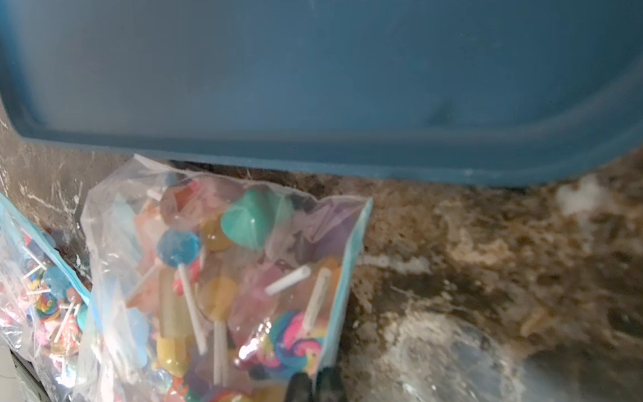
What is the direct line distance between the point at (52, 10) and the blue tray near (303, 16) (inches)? Looks like 7.1 in.
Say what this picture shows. Two clear plastic bags of colourful lollipop-like items lie on a brown mottled surface beside a blue tray.
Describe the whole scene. A large blue tray with a raised rim fills the top of the view, over a mottled brown and grey stone-like surface. Below it is a clear bag with a light blue edge, filled with colourful round pieces, many on white sticks, and a similar bag is partly visible at the left. The dark tips of what seems to be the gripper show at the bottom edge.
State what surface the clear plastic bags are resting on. The clear plastic bags are on a brown, marbled stone-like surface.
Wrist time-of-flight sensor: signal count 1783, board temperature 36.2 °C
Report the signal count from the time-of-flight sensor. 1783
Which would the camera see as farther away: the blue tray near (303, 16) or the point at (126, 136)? The point at (126, 136) is the farther one.
